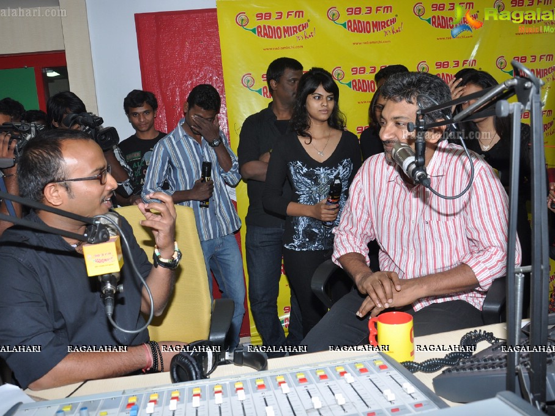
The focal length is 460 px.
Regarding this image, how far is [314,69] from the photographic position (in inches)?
109

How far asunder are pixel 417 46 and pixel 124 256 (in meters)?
2.82

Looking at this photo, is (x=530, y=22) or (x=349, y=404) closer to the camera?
(x=349, y=404)

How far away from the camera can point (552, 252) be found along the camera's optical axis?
8.60 ft

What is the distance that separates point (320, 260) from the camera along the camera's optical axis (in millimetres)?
2601

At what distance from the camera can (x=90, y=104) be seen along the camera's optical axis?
3354mm

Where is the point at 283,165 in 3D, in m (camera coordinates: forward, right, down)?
(2.67, 0.04, -0.25)

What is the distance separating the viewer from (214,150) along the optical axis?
10.3ft

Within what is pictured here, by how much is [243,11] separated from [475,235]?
2368 millimetres

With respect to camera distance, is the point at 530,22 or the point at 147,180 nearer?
the point at 147,180

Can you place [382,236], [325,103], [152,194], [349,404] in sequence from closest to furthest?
[349,404], [152,194], [382,236], [325,103]

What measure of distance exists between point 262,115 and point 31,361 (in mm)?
2214

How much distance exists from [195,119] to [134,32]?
2.97 ft

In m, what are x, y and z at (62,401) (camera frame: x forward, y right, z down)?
(1.02, -0.47, 0.43)

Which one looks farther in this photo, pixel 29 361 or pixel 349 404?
pixel 29 361

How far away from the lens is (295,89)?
311cm

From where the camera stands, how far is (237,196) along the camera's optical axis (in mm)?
3480

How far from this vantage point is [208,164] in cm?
303

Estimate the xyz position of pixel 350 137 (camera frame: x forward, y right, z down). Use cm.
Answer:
(276, 44, -42)

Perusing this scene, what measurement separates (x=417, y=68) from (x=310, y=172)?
1583 mm

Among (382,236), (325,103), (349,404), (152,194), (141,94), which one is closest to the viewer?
(349,404)

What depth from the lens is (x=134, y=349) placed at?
150 cm

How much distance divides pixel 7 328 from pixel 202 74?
2520mm
